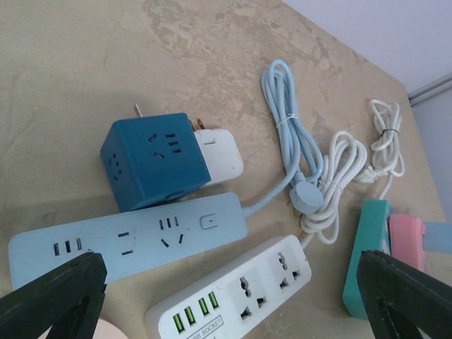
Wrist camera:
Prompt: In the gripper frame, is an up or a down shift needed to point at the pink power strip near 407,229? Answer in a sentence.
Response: In the end effector's frame, the vertical direction toward the pink power strip near 407,229 is down.

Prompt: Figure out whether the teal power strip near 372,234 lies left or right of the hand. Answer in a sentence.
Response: To bring the tool in line with the teal power strip near 372,234, nudge it right.

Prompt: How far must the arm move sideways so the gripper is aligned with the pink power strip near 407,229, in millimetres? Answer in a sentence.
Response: Centering the tool tip on the pink power strip near 407,229 calls for a sideways translation of 227 mm right.

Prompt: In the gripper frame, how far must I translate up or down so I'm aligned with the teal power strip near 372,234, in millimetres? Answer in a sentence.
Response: For the arm to point straight at the teal power strip near 372,234, its up/down shift in the end effector's frame is 154 mm down.

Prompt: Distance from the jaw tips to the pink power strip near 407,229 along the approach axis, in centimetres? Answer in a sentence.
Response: The approach-axis offset between the TCP and the pink power strip near 407,229 is 21 cm.

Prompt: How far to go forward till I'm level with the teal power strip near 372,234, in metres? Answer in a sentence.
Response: For the fingertips to be even with the teal power strip near 372,234, the arm must advance 0.21 m.

